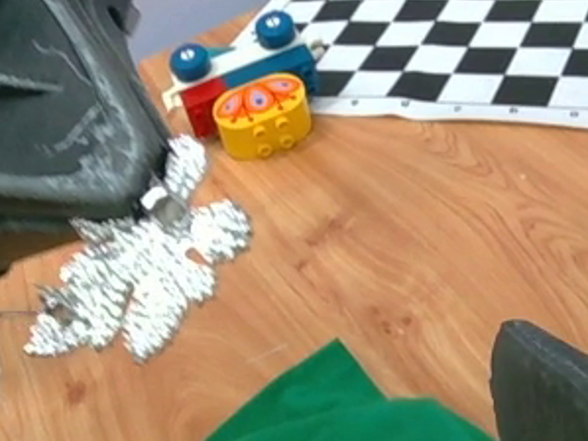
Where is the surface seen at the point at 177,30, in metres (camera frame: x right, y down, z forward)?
(-0.110, -0.179, 0.796)

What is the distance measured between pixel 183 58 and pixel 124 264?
0.472m

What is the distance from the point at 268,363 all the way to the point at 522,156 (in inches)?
8.05

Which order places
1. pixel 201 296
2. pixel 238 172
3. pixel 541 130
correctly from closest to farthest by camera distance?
pixel 201 296
pixel 541 130
pixel 238 172

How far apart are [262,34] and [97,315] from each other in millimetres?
479

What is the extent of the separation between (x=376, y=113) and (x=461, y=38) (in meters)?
0.107

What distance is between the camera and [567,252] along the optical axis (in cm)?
44.1

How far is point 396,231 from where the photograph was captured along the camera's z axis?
0.486 m

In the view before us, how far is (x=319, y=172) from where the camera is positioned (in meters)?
0.550

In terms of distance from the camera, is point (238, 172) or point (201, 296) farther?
point (238, 172)

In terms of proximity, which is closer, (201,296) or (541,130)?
(201,296)

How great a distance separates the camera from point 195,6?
0.793 metres

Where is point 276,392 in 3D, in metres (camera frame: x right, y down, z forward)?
(-0.009, 0.083, 0.408)

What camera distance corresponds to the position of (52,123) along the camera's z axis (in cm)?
15.4

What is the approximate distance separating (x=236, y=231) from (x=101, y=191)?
0.026 metres

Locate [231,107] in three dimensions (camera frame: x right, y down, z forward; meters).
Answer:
(-0.043, -0.076, 0.566)

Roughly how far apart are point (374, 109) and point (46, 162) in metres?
0.454

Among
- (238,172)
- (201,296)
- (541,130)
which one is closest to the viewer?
(201,296)

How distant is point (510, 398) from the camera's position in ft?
0.449

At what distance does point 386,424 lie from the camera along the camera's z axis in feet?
0.878

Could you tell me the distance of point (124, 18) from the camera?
209 millimetres

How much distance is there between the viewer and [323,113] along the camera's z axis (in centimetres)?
60.1
